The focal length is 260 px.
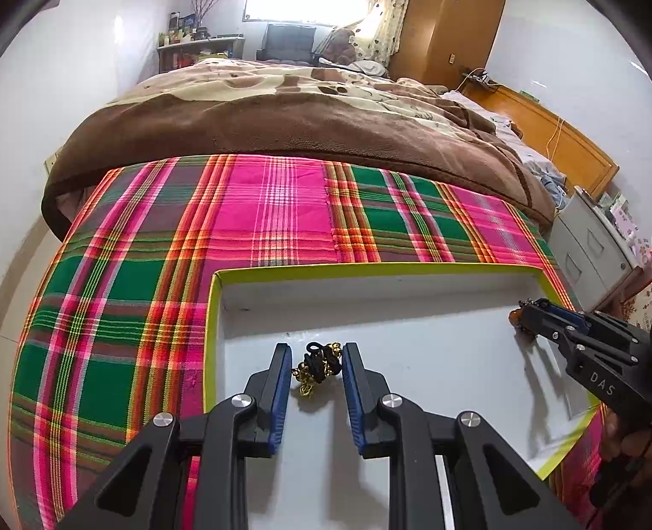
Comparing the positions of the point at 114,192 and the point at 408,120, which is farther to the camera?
the point at 408,120

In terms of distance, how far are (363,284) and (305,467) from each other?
10.3 cm

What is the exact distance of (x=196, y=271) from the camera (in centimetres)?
15.7

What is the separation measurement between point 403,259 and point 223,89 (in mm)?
704

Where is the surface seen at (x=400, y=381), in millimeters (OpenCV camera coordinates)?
(42, 64, 132)

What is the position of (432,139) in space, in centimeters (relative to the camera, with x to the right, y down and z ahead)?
(31.2, -37.3, 66.4)

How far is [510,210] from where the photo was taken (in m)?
0.329

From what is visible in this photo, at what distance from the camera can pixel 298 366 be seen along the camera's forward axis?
0.396 ft

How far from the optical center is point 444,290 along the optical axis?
0.556 feet

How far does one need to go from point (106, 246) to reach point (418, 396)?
24.1 centimetres

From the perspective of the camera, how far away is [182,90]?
0.506 m

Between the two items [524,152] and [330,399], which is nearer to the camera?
[330,399]

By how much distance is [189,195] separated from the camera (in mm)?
206

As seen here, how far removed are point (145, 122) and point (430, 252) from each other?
0.621m

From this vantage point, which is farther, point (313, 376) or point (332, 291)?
point (332, 291)

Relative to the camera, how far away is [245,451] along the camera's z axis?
0.061m

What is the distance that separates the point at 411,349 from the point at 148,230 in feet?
0.684

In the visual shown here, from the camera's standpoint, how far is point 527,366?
151 millimetres

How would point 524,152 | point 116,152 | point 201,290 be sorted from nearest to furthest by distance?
point 201,290, point 116,152, point 524,152

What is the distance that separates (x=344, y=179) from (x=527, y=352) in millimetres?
239

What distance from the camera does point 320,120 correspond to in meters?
0.554

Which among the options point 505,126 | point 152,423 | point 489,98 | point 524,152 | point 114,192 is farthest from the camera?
point 489,98

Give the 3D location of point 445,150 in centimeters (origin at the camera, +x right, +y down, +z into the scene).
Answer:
(34.7, -33.7, 65.3)
